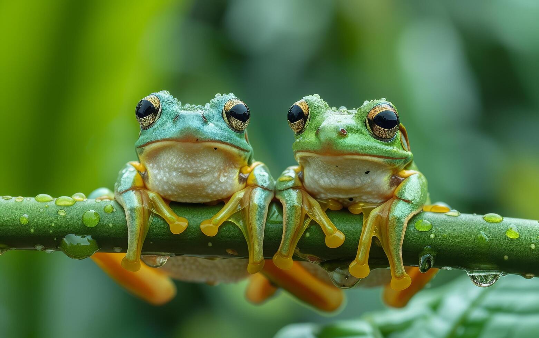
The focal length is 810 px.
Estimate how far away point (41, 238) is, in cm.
14.6
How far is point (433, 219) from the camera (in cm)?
15.1
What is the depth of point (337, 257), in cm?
15.4
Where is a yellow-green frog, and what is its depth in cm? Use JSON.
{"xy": [350, 178], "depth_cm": 16.7}
